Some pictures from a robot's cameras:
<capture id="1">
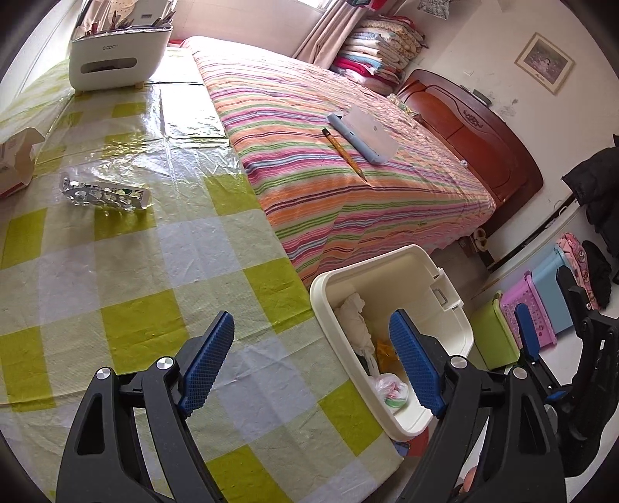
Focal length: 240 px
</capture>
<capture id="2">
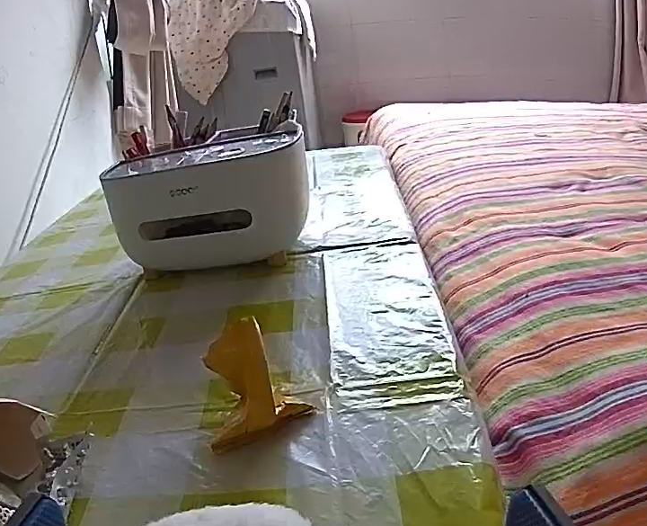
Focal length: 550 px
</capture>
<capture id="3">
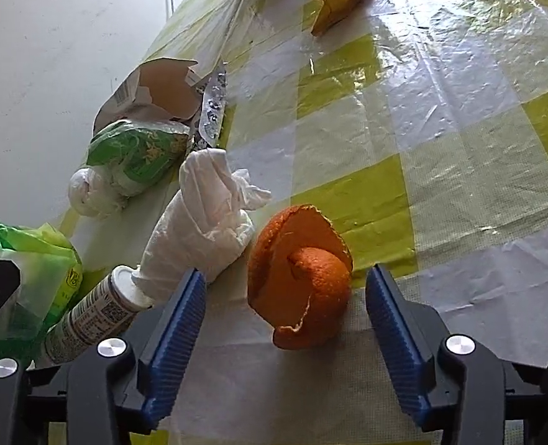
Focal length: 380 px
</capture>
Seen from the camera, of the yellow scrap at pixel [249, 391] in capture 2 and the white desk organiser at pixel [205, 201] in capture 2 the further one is the white desk organiser.
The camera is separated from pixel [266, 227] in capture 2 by 0.525 meters.
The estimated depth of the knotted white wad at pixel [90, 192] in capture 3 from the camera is 0.289 meters.
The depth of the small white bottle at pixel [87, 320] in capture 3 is 0.199 meters.
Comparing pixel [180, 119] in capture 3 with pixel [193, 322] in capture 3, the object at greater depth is pixel [180, 119] in capture 3.
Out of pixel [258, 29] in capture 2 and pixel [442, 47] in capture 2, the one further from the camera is pixel [442, 47] in capture 2.
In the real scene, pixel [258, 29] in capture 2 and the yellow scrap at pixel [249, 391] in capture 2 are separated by 1.965 meters, point to point.
